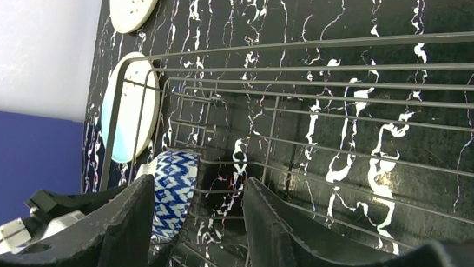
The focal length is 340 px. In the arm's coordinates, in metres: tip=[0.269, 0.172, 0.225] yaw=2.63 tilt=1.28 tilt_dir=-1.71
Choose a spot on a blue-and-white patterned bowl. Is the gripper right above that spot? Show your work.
Blue-and-white patterned bowl: pixel (174, 169)
Spot straight below the gripper: (395, 196)
Error right in the picture ~ -0.189 m
Error up in the picture ~ 0.036 m
Picture right, in the arm's axes = (cos(yaw), sin(yaw)) = (cos(2.63), sin(2.63)) = (-0.872, 0.490)
Picture up, in the arm's axes = (-sin(yaw), cos(yaw)) = (-0.490, -0.872)
Move = error right * picture right + error up * picture up = -0.189 * (-0.872, 0.490) + 0.036 * (-0.490, -0.872) = (0.147, -0.124) m
New position = tip + move = (0.269, 0.172) + (0.147, -0.124) = (0.416, 0.048) m
Length of the move = sqrt(0.147**2 + (-0.124)**2) = 0.192 m
Lined up (within 0.02 m)? 0.192 >= 0.02, so no
